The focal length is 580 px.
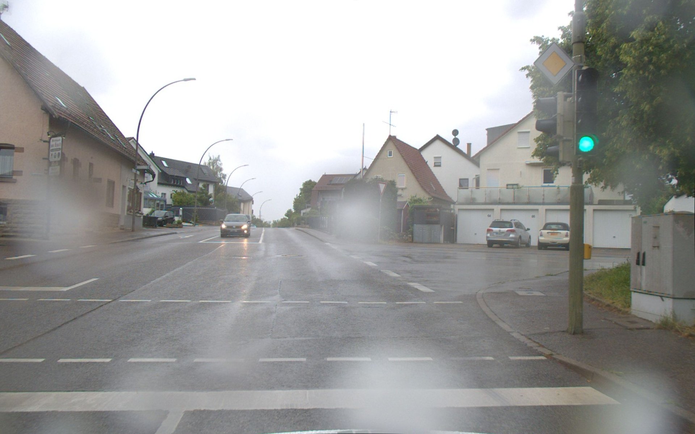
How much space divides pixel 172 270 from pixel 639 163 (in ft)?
37.6

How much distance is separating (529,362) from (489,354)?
0.50 m

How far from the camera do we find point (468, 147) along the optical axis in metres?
77.4

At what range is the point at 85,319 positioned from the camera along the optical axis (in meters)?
8.43

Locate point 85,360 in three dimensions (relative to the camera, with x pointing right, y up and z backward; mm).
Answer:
(-2801, -1462, -6108)

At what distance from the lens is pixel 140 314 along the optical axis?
888 cm

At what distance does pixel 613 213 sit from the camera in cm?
3536

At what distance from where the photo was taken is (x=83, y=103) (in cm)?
3969

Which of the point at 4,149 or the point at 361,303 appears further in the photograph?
the point at 4,149

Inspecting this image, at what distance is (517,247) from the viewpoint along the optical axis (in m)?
32.3

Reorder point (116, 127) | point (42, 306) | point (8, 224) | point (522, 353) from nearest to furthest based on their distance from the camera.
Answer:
point (522, 353) → point (42, 306) → point (8, 224) → point (116, 127)

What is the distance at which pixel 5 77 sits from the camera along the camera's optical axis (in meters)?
25.9

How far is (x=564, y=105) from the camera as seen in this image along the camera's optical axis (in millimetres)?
12881

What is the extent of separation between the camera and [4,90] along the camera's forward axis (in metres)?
25.9

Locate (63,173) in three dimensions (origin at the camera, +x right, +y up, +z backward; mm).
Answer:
(-13959, 1855, -28196)

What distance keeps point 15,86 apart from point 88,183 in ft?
23.1

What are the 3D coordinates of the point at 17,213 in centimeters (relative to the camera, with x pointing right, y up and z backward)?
(-1472, 0, -2565)

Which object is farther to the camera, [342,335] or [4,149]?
[4,149]

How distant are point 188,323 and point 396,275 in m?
7.64

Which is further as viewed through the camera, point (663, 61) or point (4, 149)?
point (4, 149)

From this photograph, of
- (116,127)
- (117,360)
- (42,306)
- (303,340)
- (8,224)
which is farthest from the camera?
(116,127)

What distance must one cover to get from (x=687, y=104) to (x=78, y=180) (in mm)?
28579

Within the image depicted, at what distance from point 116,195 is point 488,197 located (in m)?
24.3
